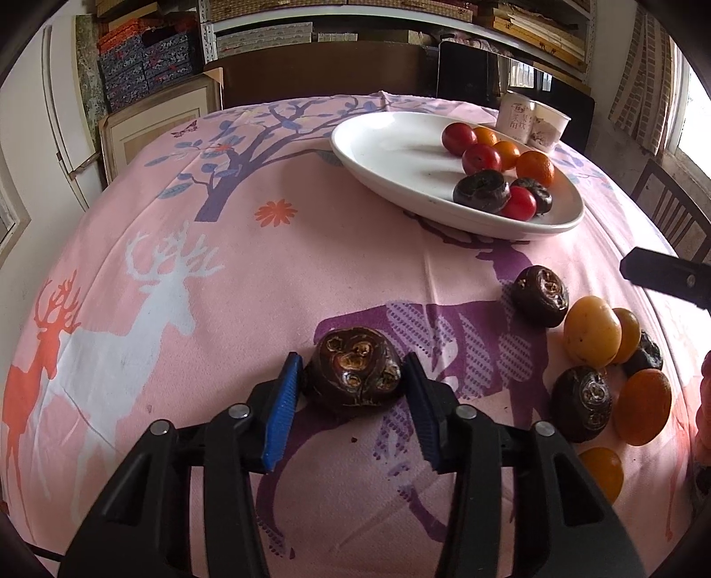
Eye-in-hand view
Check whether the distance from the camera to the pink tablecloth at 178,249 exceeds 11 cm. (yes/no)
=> yes
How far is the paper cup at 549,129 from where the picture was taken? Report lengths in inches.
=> That's 12.3 in.
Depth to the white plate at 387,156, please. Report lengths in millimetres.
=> The white plate at 387,156 sits about 252 mm away.
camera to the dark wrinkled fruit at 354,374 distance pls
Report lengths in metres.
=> Somewhere near 0.104 m.
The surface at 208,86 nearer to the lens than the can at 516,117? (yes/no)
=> no
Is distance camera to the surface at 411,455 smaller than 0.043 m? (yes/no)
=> no
